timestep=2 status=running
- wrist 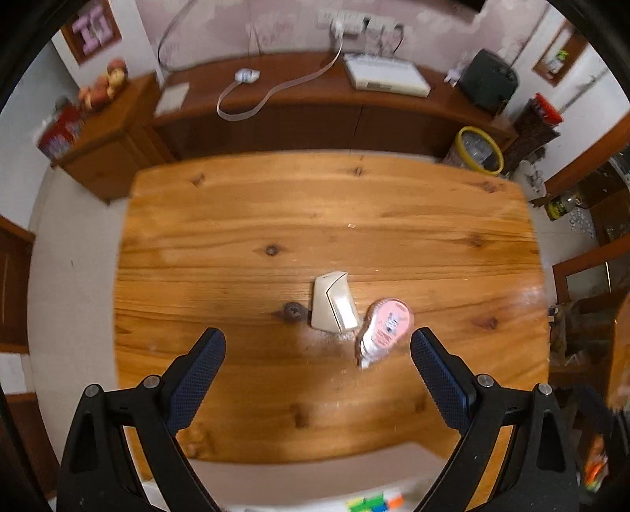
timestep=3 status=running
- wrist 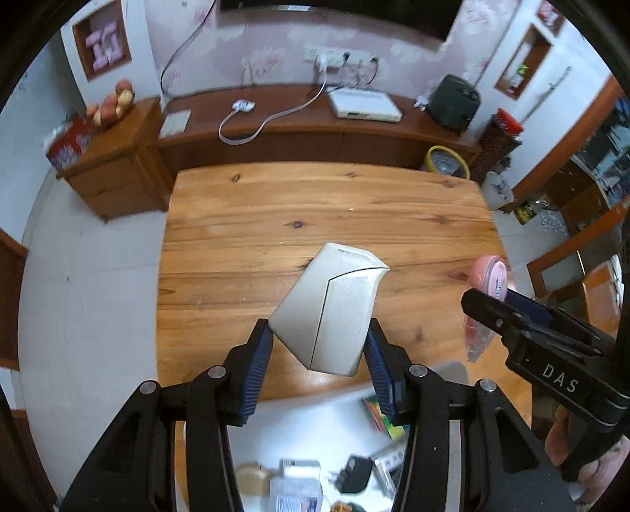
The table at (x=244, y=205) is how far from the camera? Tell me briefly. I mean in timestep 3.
Looks like 35.8 centimeters.

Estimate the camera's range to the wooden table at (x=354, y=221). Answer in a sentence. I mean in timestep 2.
I'd say 26.9 centimeters.

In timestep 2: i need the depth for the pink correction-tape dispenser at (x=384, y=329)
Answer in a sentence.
It's about 22.4 centimeters away.

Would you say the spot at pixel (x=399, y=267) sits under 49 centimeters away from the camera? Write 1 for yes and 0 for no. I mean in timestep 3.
1

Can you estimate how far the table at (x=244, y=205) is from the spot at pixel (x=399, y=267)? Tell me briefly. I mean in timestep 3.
Best guess: 25.7 centimeters.

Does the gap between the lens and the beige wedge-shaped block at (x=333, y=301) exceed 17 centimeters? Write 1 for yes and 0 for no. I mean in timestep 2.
1

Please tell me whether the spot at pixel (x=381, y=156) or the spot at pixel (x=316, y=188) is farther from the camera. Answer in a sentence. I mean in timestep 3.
The farther one is the spot at pixel (x=381, y=156).

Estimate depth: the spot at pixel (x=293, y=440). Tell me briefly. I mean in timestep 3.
Maybe 24.3 centimeters.

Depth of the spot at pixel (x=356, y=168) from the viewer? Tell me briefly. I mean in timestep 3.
Roughly 42.0 centimeters.

